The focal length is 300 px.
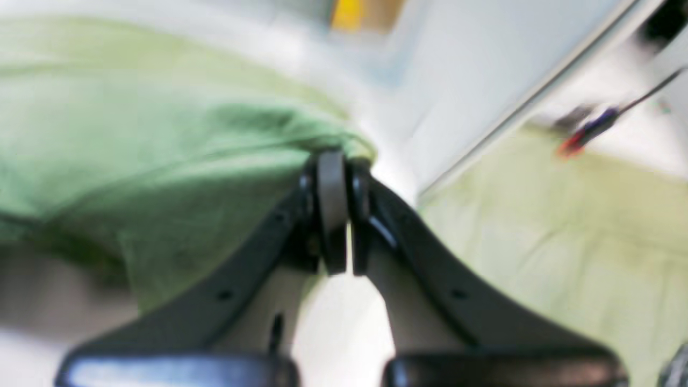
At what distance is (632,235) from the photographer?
0.57m

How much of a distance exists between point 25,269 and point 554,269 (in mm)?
638

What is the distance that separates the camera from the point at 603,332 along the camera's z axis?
0.43 metres

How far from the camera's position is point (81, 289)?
0.25 m

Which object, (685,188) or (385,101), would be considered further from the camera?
(685,188)

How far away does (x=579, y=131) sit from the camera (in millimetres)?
696

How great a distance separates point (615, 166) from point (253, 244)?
887 millimetres

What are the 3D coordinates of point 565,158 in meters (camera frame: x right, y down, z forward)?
(0.467, -0.076, 0.621)

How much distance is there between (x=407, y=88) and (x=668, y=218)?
0.68 m

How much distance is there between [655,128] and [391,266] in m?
1.22

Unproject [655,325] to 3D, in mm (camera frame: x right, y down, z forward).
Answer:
(511, 217, 474)

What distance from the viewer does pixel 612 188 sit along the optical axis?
628 millimetres

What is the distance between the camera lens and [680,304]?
0.52 m

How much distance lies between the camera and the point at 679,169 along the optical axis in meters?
0.79

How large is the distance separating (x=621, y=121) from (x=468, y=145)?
0.77 metres

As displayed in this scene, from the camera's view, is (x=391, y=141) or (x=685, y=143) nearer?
(x=391, y=141)

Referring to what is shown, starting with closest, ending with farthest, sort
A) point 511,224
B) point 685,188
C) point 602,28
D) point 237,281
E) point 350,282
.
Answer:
point 237,281 < point 602,28 < point 350,282 < point 511,224 < point 685,188

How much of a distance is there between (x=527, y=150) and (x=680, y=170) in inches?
23.03

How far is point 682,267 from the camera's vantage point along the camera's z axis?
57.4 cm

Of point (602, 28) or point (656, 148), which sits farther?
point (656, 148)

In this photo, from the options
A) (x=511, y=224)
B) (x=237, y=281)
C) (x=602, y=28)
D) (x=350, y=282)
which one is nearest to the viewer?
(x=237, y=281)

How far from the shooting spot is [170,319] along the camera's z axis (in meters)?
0.05

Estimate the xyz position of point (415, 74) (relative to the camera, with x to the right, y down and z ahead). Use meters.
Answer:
(0.117, -0.198, 0.488)
